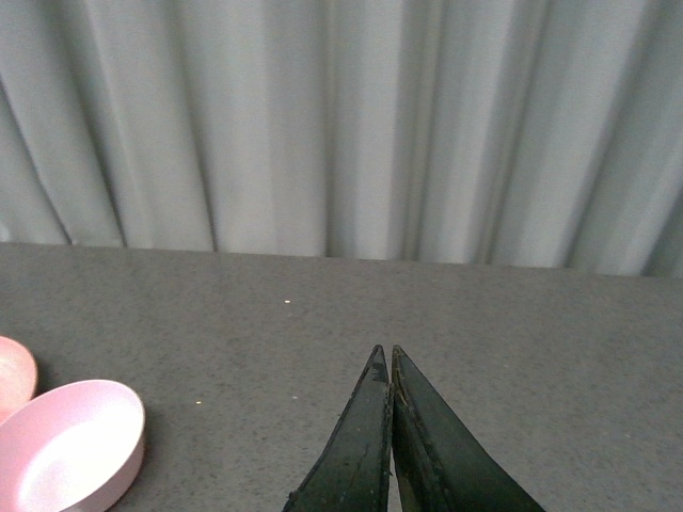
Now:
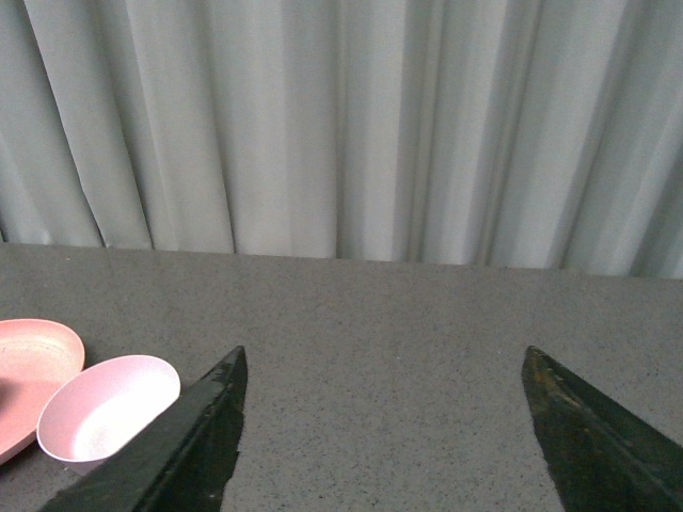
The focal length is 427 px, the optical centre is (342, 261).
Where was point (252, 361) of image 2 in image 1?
[231, 379]
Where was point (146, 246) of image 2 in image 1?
[117, 244]
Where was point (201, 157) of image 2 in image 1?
[173, 146]
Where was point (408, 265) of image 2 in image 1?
[404, 264]
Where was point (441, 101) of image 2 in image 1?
[442, 84]
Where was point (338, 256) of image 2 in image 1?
[328, 254]
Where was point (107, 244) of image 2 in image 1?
[73, 242]
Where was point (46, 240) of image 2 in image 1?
[5, 237]
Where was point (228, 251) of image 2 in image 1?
[208, 249]
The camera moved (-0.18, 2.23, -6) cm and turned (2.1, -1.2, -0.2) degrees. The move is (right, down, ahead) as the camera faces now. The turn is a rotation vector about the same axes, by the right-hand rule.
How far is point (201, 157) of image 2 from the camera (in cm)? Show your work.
Match in image 1: (173, 146)
Lens distortion: small
With the camera's turn undone = (173, 146) rotated by (-2.1, 1.2, 0.2) degrees = (185, 163)
Shift in x = 185 - 201 = -16 px
Pixels from centre = 185 - 342 = -157 px
Depth = (focal length * move right - pixels from centre * move ahead) / shift = (427 * (-0.18) - (-157) * (-6)) / (-16) = (-76.86 - 942) / (-16) = -1018.86 / (-16) = 63.7 cm
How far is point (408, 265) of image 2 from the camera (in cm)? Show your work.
Match in image 1: (404, 264)
Lens distortion: small
With the camera's turn undone = (404, 264) rotated by (-2.1, 1.2, 0.2) degrees = (413, 280)
Shift in y = 280 - 265 = 15 px
Pixels from centre = 280 - 261 = 19 px
Depth = (focal length * move down - pixels from centre * move ahead) / shift = (427 * 2.23 - 19 * (-6)) / 15 = (952.21 - (-114)) / 15 = 1066.21 / 15 = 71.1 cm
